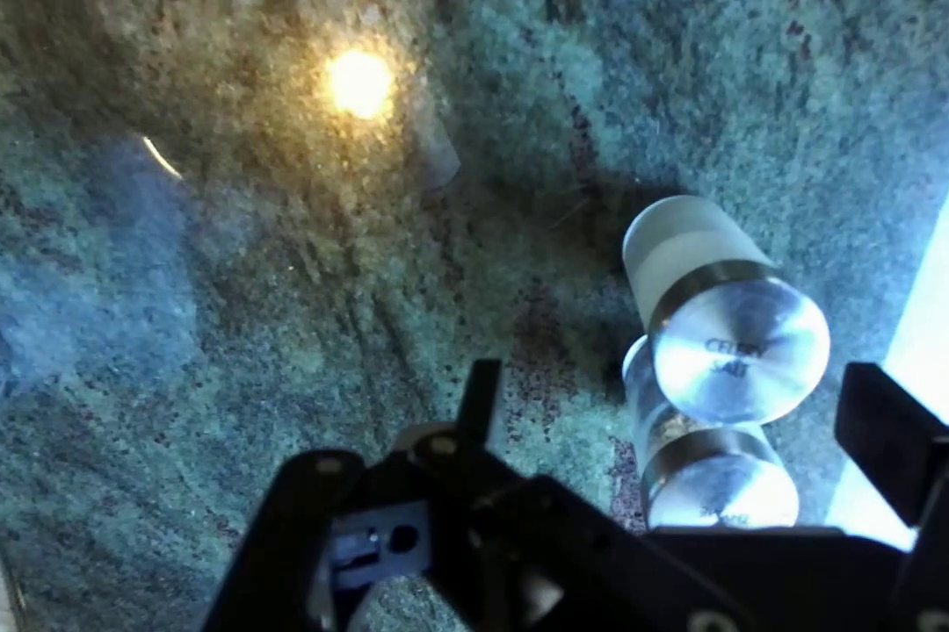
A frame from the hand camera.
### How wide is the lid at [739, 330], so I know how far to open the claw, in cm? Round it.
5 cm

### distance camera the lid at [739, 330]
Measure in cm. Round it.
17 cm

